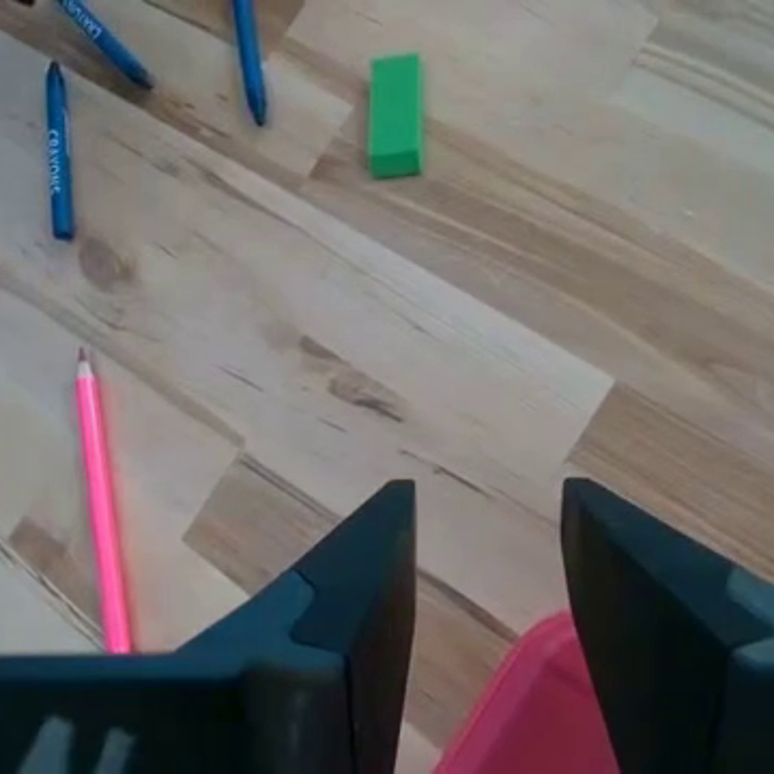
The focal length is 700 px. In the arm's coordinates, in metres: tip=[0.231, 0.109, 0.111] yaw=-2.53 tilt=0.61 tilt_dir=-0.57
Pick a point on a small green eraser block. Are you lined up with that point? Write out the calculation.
Small green eraser block: pixel (396, 72)
Going straight down, the gripper lands at: (565, 518)
Offset right in the picture: about -0.059 m
Offset up in the picture: about 0.172 m
Picture right, in the arm's axes = (cos(yaw), sin(yaw)) = (cos(-2.53), sin(-2.53)) = (-0.819, -0.574)
Picture up, in the arm's axes = (-sin(yaw), cos(yaw)) = (0.574, -0.819)
Move = offset right * picture right + offset up * picture up = -0.059 * (-0.819, -0.574) + 0.172 * (0.574, -0.819) = (0.147, -0.107) m
Target = tip + move = (0.231, 0.109) + (0.147, -0.107) = (0.378, 0.002) m
Distance to move = sqrt(0.147^2 + (-0.107)^2) = 0.182 m
Lined up (within 0.02 m)? 0.182 >= 0.02, so no
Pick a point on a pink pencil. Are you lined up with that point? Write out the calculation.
Pink pencil: pixel (89, 400)
Going straight down, the gripper lands at: (565, 518)
Offset right in the picture: about -0.182 m
Offset up in the picture: about 0.046 m
Picture right, in the arm's axes = (cos(yaw), sin(yaw)) = (cos(-2.53), sin(-2.53)) = (-0.819, -0.574)
Picture up, in the arm's axes = (-sin(yaw), cos(yaw)) = (0.574, -0.819)
Move = offset right * picture right + offset up * picture up = -0.182 * (-0.819, -0.574) + 0.046 * (0.574, -0.819) = (0.175, 0.067) m
Target = tip + move = (0.231, 0.109) + (0.175, 0.067) = (0.406, 0.176) m
Distance to move = sqrt(0.175^2 + 0.067^2) = 0.187 m
Lined up (within 0.02 m)? 0.187 >= 0.02, so no
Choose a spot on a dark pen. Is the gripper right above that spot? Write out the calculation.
Dark pen: pixel (252, 35)
Going straight down, the gripper lands at: (565, 518)
Offset right in the picture: about -0.122 m
Offset up in the picture: about 0.202 m
Picture right, in the arm's axes = (cos(yaw), sin(yaw)) = (cos(-2.53), sin(-2.53)) = (-0.819, -0.574)
Picture up, in the arm's axes = (-sin(yaw), cos(yaw)) = (0.574, -0.819)
Move = offset right * picture right + offset up * picture up = -0.122 * (-0.819, -0.574) + 0.202 * (0.574, -0.819) = (0.216, -0.095) m
Target = tip + move = (0.231, 0.109) + (0.216, -0.095) = (0.447, 0.014) m
Distance to move = sqrt(0.216^2 + (-0.095)^2) = 0.236 m
Lined up (within 0.02 m)? 0.236 >= 0.02, so no
